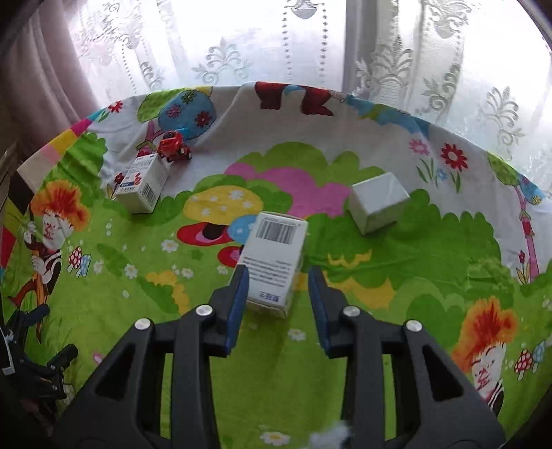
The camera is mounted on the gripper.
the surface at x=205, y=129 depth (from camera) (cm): 28
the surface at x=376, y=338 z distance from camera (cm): 6
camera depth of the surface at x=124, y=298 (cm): 16
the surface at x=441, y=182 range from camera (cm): 20
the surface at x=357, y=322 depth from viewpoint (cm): 7
